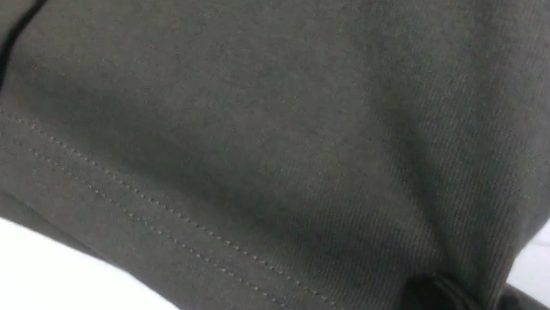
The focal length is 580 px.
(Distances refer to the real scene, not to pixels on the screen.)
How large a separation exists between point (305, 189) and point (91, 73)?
0.253 feet

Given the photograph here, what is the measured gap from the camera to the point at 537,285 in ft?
0.725

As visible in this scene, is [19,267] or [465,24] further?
[19,267]

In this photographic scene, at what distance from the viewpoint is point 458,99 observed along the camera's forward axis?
15.2 cm

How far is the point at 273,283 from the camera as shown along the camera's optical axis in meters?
0.162

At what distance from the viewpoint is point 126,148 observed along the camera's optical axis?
0.183 meters

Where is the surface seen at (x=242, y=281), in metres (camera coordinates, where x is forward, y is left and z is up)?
(0.164, 0.009, -0.036)

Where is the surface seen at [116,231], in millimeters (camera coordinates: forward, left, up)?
(178, 50, -24)

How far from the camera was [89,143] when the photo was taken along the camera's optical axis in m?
0.186

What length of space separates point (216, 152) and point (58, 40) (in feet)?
0.205

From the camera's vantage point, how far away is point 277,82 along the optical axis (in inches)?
6.86

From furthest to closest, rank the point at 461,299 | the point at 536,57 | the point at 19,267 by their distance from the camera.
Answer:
1. the point at 19,267
2. the point at 536,57
3. the point at 461,299

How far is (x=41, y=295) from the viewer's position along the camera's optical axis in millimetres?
220

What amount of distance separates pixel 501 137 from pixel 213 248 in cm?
8.3

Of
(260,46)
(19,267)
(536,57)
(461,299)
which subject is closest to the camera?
(461,299)

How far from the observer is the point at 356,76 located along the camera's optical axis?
0.168 m

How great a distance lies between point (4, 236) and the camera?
213 mm

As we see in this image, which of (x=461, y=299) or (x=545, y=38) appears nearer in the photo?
(x=461, y=299)

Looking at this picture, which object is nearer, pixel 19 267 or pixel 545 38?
pixel 545 38

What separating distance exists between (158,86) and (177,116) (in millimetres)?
11

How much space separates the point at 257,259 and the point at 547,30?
9.5 cm

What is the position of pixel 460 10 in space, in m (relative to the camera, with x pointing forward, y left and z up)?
(0.156, -0.048, 0.037)

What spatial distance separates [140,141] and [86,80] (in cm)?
2.6
